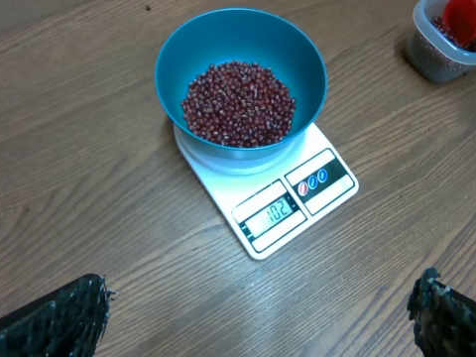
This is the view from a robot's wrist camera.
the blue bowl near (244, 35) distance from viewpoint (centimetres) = 36.0
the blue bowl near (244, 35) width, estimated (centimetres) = 16.2
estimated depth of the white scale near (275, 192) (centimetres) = 35.6
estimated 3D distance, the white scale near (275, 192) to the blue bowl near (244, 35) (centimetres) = 18.0
